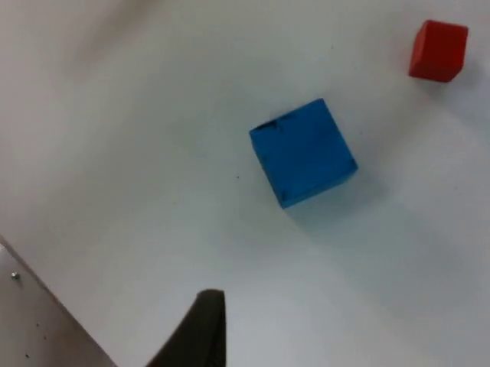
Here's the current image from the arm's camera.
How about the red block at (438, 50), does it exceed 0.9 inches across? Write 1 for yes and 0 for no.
1

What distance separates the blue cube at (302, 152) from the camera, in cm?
That's 27.6 centimetres.

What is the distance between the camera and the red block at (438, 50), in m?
0.301 metres.

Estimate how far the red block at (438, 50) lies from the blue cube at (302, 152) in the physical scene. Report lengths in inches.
My estimate is 4.5 inches.

